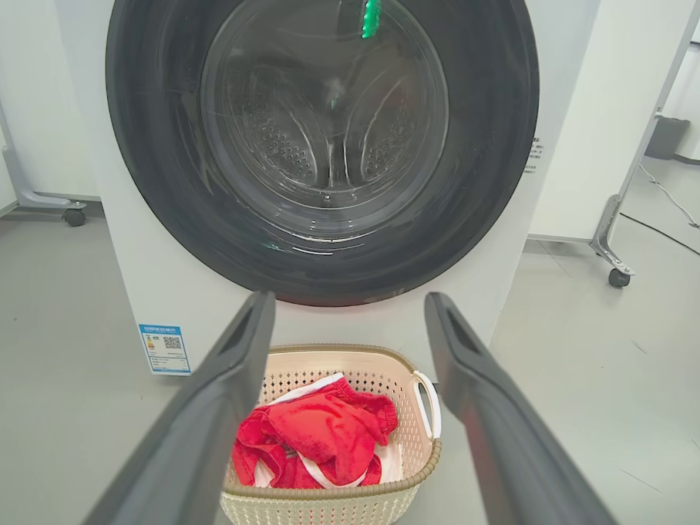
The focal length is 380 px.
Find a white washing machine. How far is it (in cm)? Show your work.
Location: (320, 107)
Edge pixels: (95, 172), (544, 172)
Span in pixels = 544 - 95 = 449 px
Actual span ≈ 53.5 cm
Distance = focal length × actual span / span in pixels = 380 × 53.5 / 449 = 45.3 cm
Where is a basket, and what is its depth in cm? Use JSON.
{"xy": [378, 371], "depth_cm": 56.4}
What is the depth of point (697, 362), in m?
0.844
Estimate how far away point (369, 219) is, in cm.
49.2
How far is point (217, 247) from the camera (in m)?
0.488
